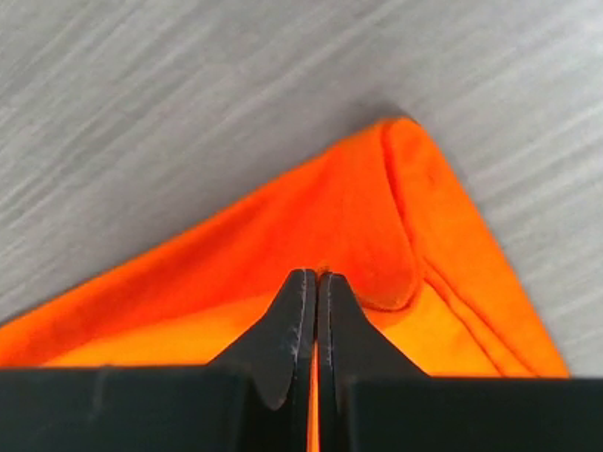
**Question:** Which is closer to the camera if you compare the surface at (351, 250) and the surface at (28, 276)?
**Answer:** the surface at (351, 250)

**Question:** Looking at this photo, what's the depth of the surface at (37, 53)?
**Answer:** around 9.3 inches

**Question:** How far away does the surface at (544, 9) sit from the point where this was shot?
**Answer:** around 7.6 inches

**Question:** Find the depth of the surface at (587, 3).
**Answer:** around 7.5 inches

**Question:** How far does the surface at (303, 343) lie from the point of view of this shot?
**Answer:** around 3.8 inches

**Question:** What's the depth of the surface at (520, 232) in this frame?
**Answer:** around 8.8 inches

**Question:** how far is the surface at (28, 276) from the surface at (544, 9) in real life
**Answer:** around 9.8 inches

